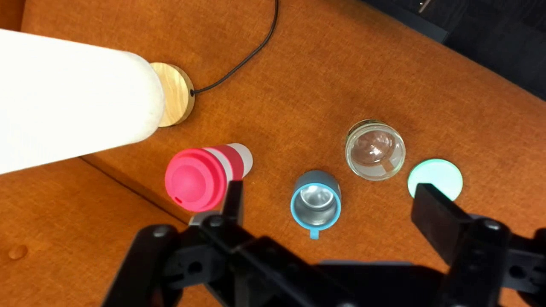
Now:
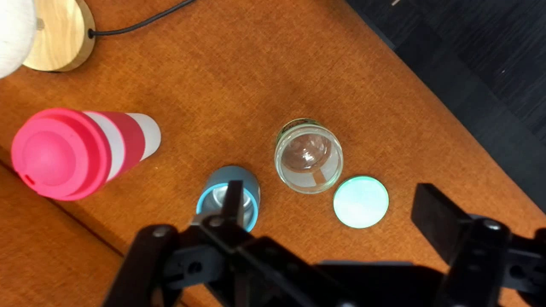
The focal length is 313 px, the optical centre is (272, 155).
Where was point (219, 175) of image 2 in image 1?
[303, 180]
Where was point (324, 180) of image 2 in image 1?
[392, 168]
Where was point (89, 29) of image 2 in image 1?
[190, 89]
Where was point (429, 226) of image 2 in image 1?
on the gripper
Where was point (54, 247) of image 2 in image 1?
hidden
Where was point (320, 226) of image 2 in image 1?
[400, 211]
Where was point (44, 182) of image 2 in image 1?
[187, 200]
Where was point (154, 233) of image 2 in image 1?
on the gripper
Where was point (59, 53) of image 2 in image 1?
[173, 111]
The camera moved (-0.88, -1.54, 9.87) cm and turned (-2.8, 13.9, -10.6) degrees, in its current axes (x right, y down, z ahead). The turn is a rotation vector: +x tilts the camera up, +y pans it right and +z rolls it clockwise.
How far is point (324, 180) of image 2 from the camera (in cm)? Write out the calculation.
Match in image 1: (392, 168)
Lens distortion: small
With the camera's turn undone = (392, 168) rotated by (2.8, -13.9, 10.6) degrees = (308, 166)
Parallax in x = 308 - 324 = -16 px
Pixels from centre = 308 - 272 = 36 px
Depth = (focal length × move right - pixels from centre × move ahead) / parallax = (313 × (-0.88) - 36 × 9.87) / (-16) = (-275.44 - 355.32) / (-16) = -630.76 / (-16) = 39.4 cm
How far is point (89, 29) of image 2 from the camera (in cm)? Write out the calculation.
Match in image 1: (190, 89)
Lens distortion: small
With the camera's turn undone = (190, 89) rotated by (2.8, -13.9, 10.6) degrees = (117, 43)
Parallax in x = 117 - 89 = 28 px
Pixels from centre = 117 - 272 = -155 px
Depth = (focal length × move right - pixels from centre × move ahead) / parallax = (313 × (-0.88) - (-155) × 9.87) / 28 = (-275.44 - (-1529.85)) / 28 = 1254.41 / 28 = 44.8 cm
